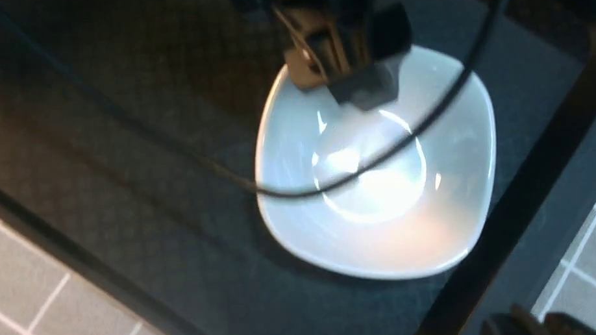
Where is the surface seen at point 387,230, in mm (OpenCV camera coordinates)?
(51, 36, 328)

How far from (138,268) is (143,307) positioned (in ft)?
0.071

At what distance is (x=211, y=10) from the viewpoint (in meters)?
0.347

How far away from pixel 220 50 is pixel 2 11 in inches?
4.83

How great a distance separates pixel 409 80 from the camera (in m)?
0.334

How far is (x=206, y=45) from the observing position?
0.345 m

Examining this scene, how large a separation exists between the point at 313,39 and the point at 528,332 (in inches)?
6.62

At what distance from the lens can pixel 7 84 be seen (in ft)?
1.106

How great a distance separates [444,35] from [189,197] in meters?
0.176

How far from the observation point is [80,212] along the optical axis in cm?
33.1

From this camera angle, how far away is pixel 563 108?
0.343 m

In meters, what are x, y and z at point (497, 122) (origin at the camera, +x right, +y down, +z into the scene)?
(0.117, -0.026, 0.345)

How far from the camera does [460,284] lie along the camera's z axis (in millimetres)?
321

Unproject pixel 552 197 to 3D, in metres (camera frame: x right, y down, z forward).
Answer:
(0.136, 0.016, 0.312)

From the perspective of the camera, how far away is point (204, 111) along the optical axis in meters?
0.340

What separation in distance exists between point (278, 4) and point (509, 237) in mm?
177

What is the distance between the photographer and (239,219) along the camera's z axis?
1.092ft

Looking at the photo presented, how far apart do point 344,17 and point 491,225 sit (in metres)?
0.160
